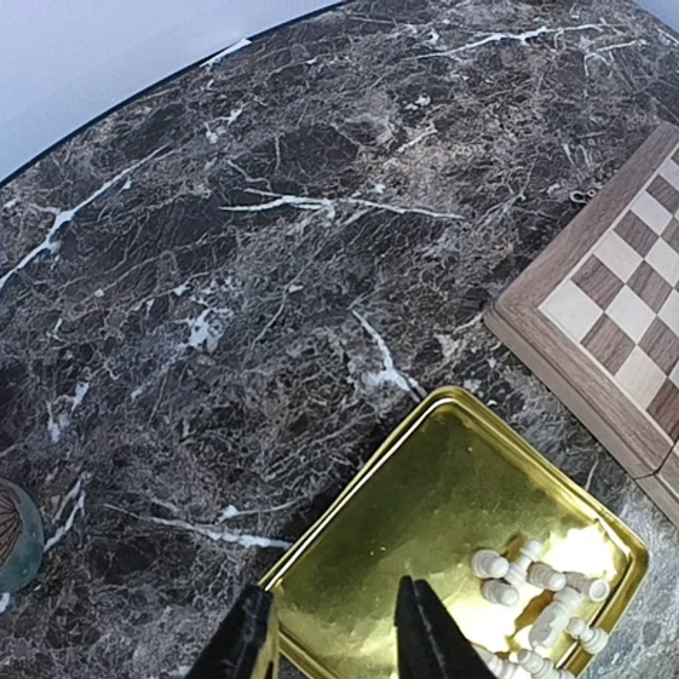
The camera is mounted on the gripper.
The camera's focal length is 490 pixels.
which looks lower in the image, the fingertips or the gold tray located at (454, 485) the fingertips
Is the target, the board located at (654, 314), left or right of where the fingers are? right
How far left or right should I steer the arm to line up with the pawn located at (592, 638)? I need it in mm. right by 145mm
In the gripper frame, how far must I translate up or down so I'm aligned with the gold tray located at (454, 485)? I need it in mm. down by 91mm
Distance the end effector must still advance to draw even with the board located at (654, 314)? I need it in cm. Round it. 19cm
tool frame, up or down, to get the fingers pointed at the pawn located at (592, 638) down
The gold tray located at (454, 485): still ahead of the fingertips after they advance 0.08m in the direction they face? yes
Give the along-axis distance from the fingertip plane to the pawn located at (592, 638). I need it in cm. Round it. 6cm
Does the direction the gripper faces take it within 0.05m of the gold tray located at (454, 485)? no
